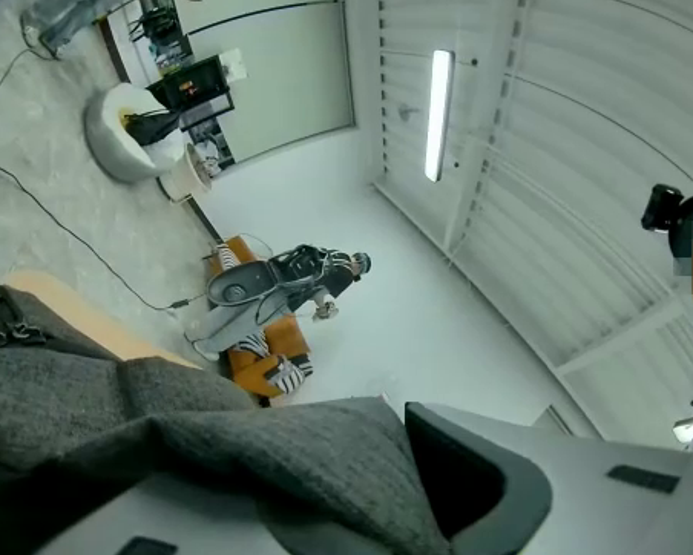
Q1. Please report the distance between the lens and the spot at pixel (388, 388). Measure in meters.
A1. 1.740 m

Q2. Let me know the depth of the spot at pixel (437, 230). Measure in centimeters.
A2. 265.3 cm

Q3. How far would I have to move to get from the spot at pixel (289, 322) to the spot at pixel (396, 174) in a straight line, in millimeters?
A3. 2487 mm

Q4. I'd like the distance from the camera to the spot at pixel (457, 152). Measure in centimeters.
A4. 188.5 cm

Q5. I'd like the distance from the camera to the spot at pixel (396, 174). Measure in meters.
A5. 3.161 m

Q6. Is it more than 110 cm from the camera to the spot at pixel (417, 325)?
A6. Yes

